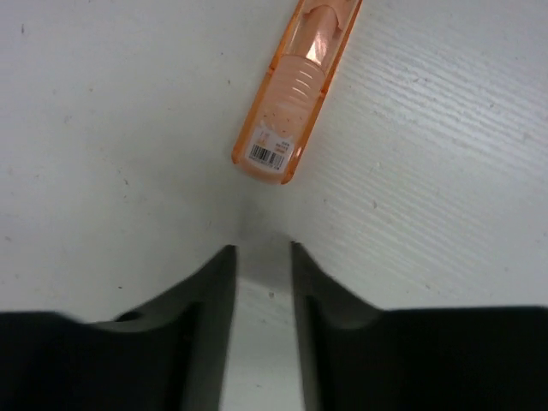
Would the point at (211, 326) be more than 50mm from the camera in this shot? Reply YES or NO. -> YES
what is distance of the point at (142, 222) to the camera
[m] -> 0.161m
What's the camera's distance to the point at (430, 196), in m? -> 0.141m
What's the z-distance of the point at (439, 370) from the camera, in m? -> 0.030m
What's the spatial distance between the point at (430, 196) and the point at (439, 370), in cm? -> 12.3cm
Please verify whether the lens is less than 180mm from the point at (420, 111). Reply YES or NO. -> YES
